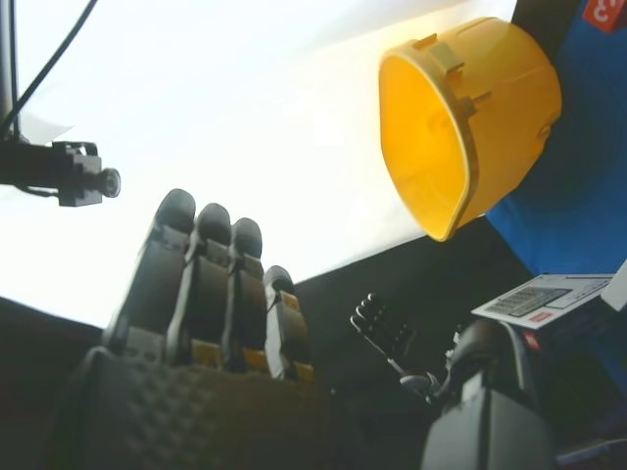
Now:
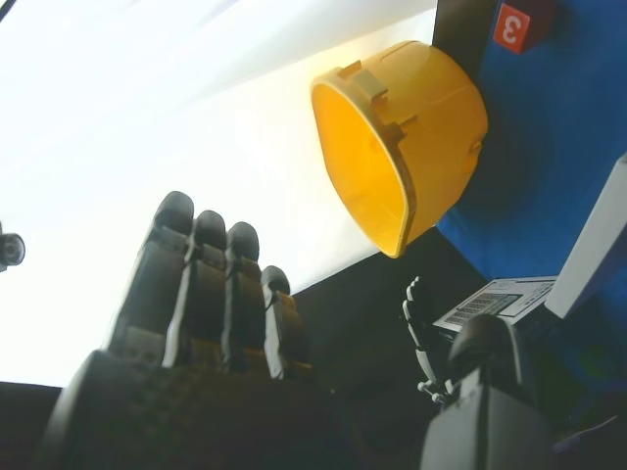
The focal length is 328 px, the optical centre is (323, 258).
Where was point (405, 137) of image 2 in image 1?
[476, 113]
